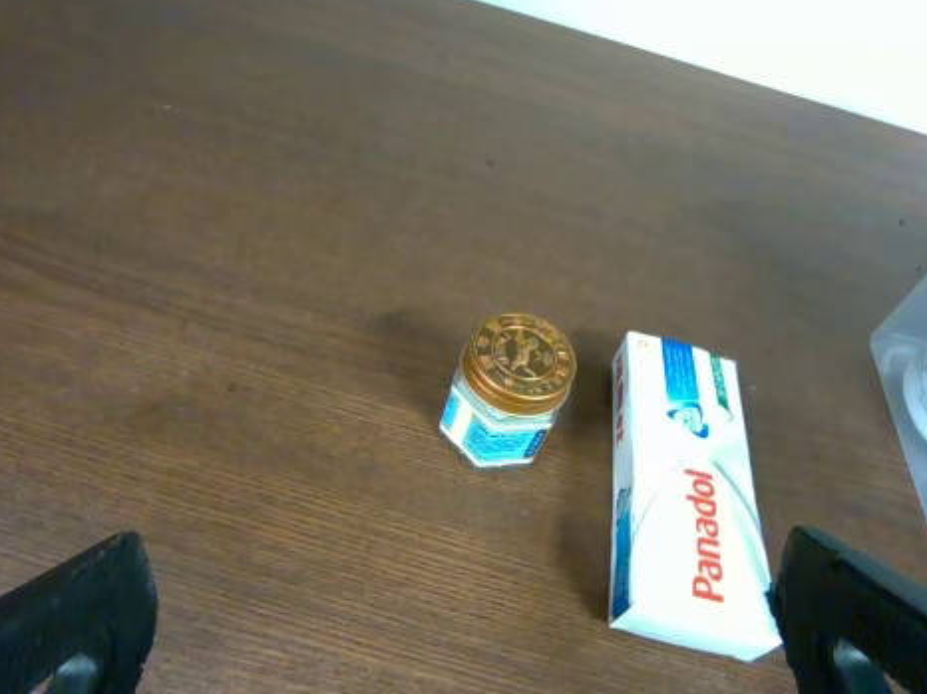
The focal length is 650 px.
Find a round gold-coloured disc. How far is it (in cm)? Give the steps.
Position in the image: (520, 356)
Endpoints: (472, 340), (568, 388)
Size in the image = sqrt((568 - 472)^2 + (388 - 340)^2) = 107 px
Physical size: about 3.7 cm
Depth = focal length * physical size / size in the image = 650 * 3.7 / 107 = 22.5 cm
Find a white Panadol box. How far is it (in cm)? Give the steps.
Position in the image: (689, 547)
Endpoints: (615, 496), (752, 496)
Size in the image = 752 - 615 = 137 px
Physical size: about 5.0 cm
Depth = focal length * physical size / size in the image = 650 * 5.0 / 137 = 23.7 cm
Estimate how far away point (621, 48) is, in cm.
54.8
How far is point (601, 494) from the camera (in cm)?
25.7
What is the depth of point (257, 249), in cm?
30.5
